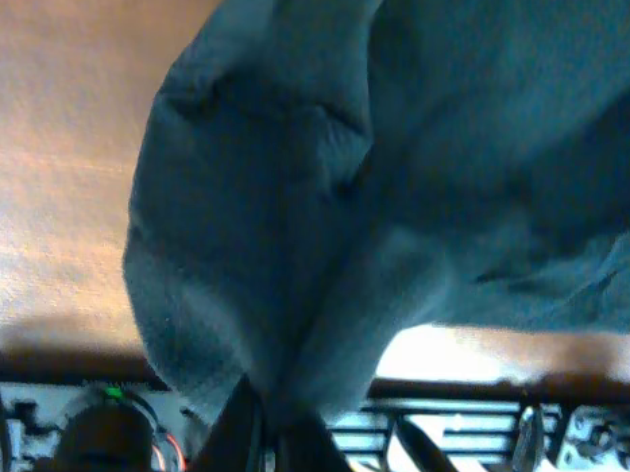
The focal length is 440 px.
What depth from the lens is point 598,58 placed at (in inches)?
13.00

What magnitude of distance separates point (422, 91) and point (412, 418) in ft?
0.885

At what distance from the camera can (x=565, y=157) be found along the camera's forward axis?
34.8cm

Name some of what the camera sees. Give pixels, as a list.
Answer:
- fabric [286,208]

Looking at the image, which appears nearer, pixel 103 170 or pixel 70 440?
pixel 70 440

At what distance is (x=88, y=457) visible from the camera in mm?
231

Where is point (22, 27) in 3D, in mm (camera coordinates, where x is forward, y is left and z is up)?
(259, 185, 132)

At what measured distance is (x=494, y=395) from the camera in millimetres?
422

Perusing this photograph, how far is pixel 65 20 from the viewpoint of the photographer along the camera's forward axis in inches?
10.49

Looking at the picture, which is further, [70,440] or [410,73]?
[410,73]

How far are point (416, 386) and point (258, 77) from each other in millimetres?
292

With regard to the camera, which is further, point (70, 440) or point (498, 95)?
point (498, 95)

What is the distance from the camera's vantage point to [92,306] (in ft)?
0.984

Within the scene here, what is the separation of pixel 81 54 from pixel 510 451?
1.614 ft

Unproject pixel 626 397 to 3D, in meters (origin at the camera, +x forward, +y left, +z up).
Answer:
(0.479, -0.320, -0.166)

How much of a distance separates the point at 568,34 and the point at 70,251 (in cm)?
37.7

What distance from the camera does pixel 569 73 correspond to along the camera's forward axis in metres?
0.329

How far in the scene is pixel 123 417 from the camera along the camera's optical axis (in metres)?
0.279
